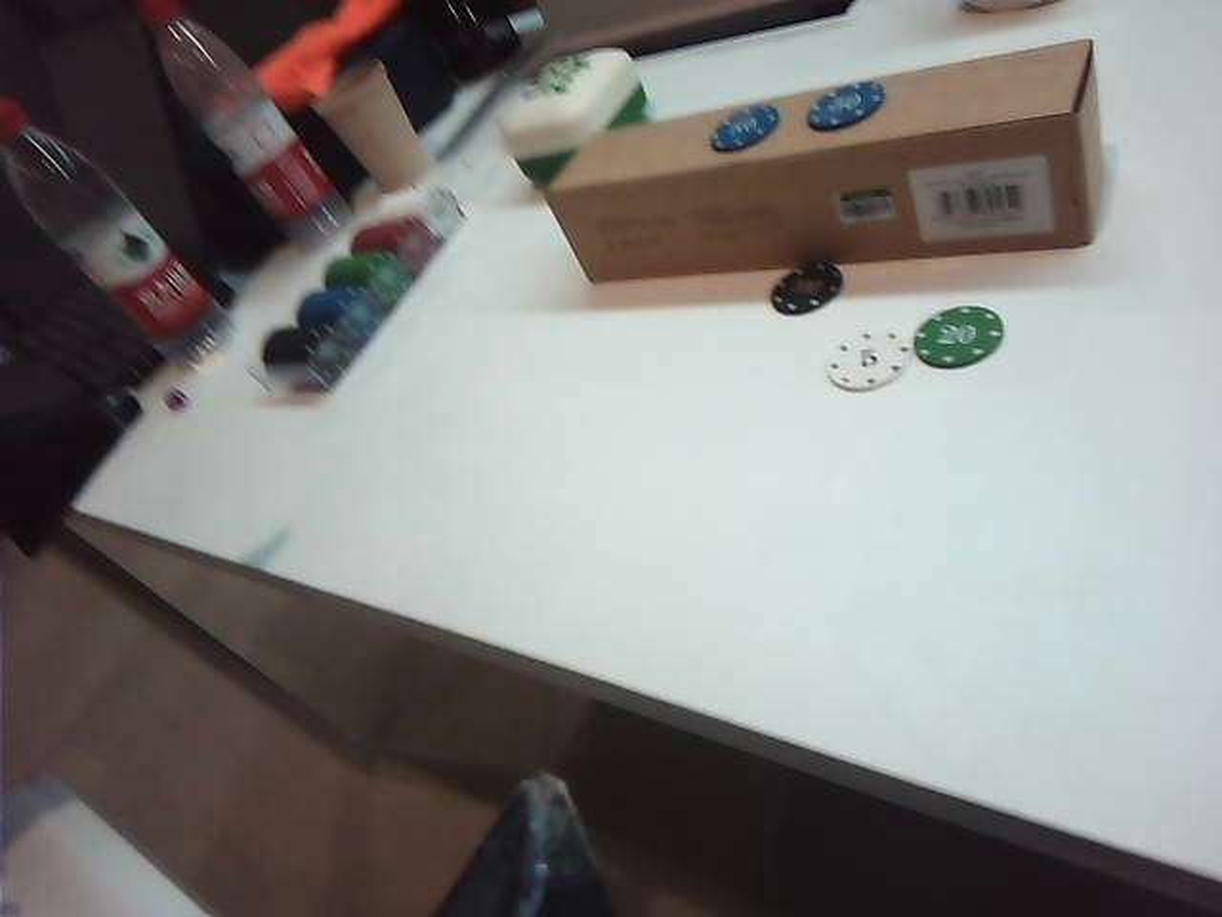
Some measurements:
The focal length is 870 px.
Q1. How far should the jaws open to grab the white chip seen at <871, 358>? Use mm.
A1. The white chip seen at <871, 358>: about 37 mm.

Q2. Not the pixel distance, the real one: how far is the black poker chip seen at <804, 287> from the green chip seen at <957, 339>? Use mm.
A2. Roughly 98 mm in a straight line.

